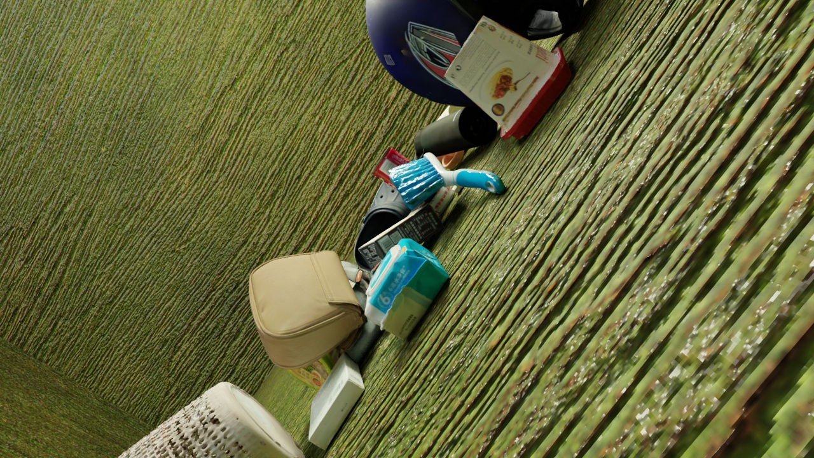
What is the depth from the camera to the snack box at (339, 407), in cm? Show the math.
Opposite edges: (357, 365), (309, 440)
Real span across the view ≈ 11.5 cm
Span in pixels = √((357 − 309)² + (440 − 365)²) = 89 px
Focal length ≈ 580 px
Distance from the camera = focal length × real span ÷ span in pixels = 580 × 11.5 ÷ 89 = 74.9 cm
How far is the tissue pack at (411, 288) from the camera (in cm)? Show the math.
Opposite edges: (428, 249), (377, 325)
Real span across the view ≈ 10.4 cm
Span in pixels = √((428 − 377)² + (325 − 249)²) = 92 px
Distance from the camera = focal length × real span ÷ span in pixels = 580 × 10.4 ÷ 92 = 65.6 cm
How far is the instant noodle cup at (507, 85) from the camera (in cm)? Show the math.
Opposite edges: (466, 40), (549, 108)
Real span across the view ≈ 13.2 cm
Span in pixels = √((549 − 466)² + (108 − 40)²) = 107 px
Distance from the camera = focal length × real span ÷ span in pixels = 580 × 13.2 ÷ 107 = 71.6 cm
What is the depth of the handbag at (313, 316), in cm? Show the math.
Opposite edges: (273, 259), (317, 360)
Real span across the view ≈ 15.9 cm
Span in pixels = √((317 − 273)² + (360 − 259)²) = 110 px
Distance from the camera = focal length × real span ÷ span in pixels = 580 × 15.9 ÷ 110 = 83.8 cm
